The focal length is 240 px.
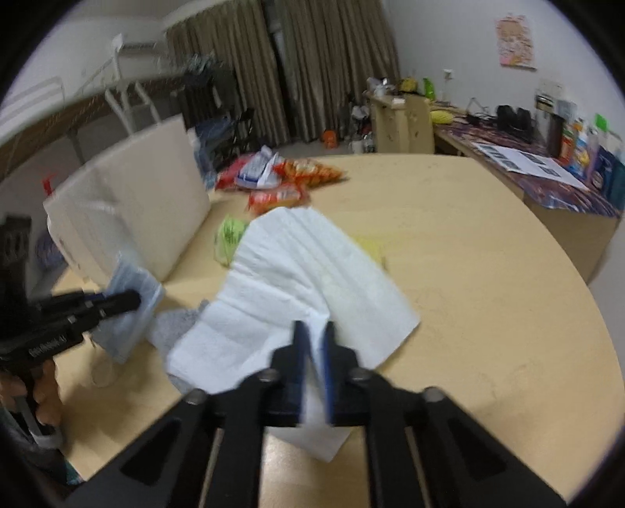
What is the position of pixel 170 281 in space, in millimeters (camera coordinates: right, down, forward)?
(-160, 17, 235)

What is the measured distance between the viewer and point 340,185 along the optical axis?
0.332 metres

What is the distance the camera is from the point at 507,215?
0.773 feet

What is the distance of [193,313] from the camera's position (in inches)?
5.52

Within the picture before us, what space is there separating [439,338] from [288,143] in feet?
12.220

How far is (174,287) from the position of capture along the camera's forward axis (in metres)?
0.227

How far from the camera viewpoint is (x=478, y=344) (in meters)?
0.135

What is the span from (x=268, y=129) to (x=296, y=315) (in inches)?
146.01

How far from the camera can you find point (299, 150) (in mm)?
2939

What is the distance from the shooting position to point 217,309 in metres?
0.134

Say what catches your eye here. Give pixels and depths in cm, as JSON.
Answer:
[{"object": "towel", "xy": [297, 274], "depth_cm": 12.4}]

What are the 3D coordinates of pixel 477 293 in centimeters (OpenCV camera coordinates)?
(13.8, 2.3, 16.6)

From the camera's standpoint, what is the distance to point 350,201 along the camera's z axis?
11.58 inches

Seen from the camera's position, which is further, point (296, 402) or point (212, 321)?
point (212, 321)

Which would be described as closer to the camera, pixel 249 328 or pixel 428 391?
pixel 428 391

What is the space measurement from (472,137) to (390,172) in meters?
0.456

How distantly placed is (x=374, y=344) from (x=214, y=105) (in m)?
3.984

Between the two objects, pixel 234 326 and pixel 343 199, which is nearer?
pixel 234 326
